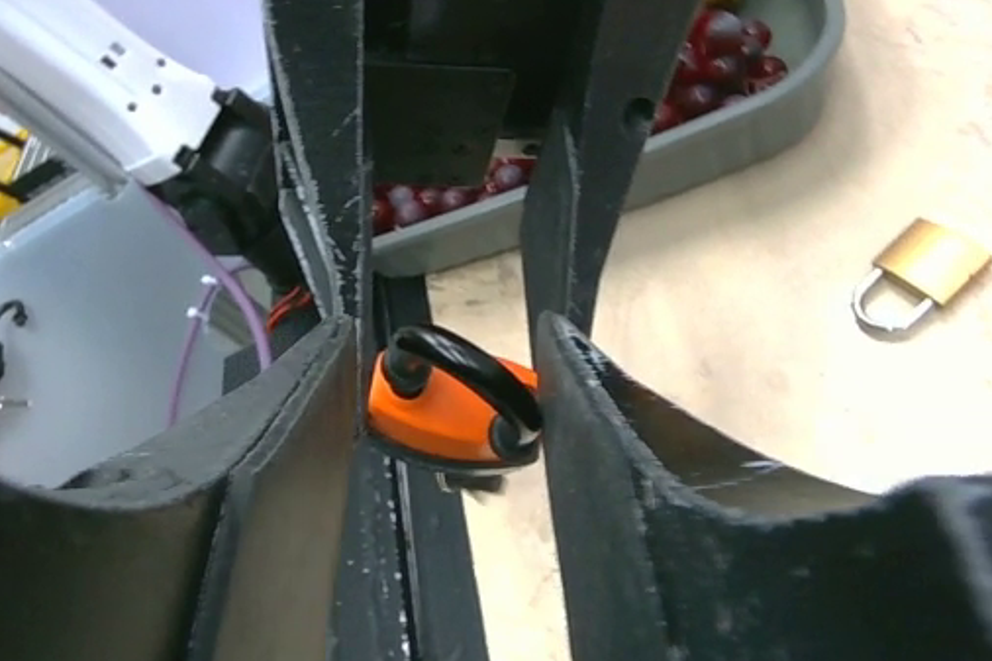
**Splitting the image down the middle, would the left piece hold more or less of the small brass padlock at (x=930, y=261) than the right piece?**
less

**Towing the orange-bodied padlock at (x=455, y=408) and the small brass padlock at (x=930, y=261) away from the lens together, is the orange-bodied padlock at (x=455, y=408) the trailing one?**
yes

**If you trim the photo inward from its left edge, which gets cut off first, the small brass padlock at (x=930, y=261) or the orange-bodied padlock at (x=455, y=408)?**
the orange-bodied padlock

